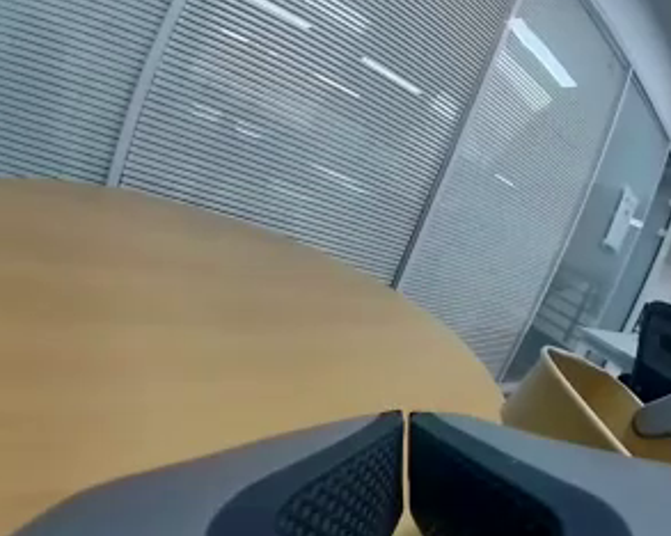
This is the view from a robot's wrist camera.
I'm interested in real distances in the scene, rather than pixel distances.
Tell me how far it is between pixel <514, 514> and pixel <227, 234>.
0.935 m or so.
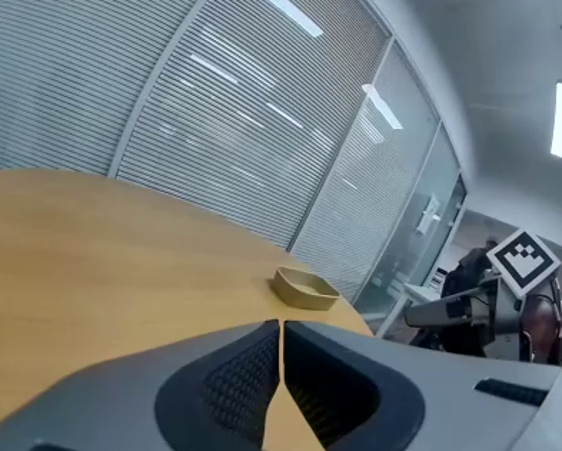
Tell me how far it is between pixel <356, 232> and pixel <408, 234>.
1.154 m or so.
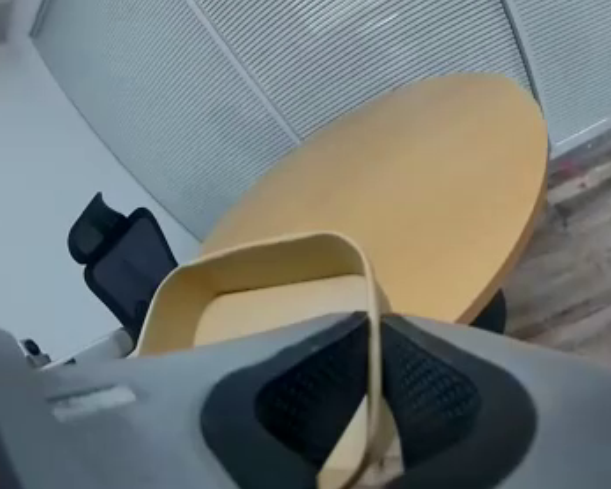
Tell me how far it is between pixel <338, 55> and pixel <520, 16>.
0.868 m or so.
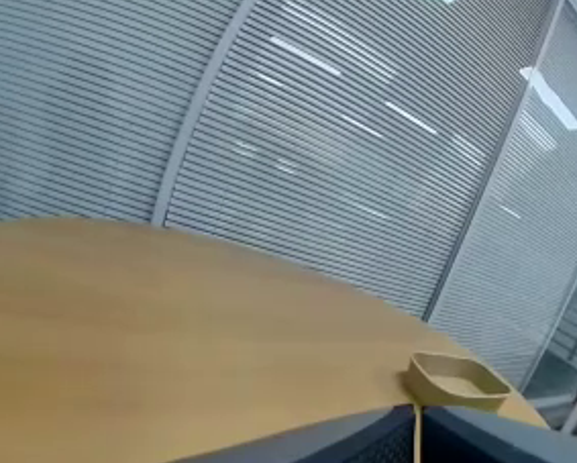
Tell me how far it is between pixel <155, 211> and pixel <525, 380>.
2.574 m or so.
